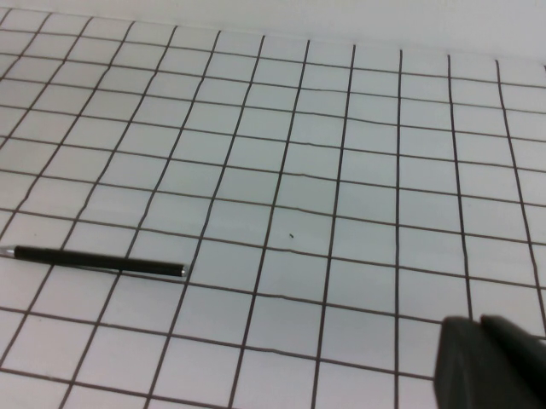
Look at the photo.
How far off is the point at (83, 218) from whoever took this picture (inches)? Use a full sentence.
From the viewpoint of this photo, the point at (83, 218) is 17.3 inches away.
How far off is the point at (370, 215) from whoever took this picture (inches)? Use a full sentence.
From the viewpoint of this photo, the point at (370, 215) is 18.1 inches away.
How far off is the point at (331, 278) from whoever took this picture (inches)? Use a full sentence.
From the viewpoint of this photo, the point at (331, 278) is 16.4 inches away.
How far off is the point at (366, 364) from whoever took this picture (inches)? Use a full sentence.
From the viewpoint of this photo, the point at (366, 364) is 14.6 inches away.
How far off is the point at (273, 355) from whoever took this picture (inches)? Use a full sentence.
From the viewpoint of this photo, the point at (273, 355) is 14.8 inches away.
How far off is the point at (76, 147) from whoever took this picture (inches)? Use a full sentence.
From the viewpoint of this photo, the point at (76, 147) is 19.4 inches away.
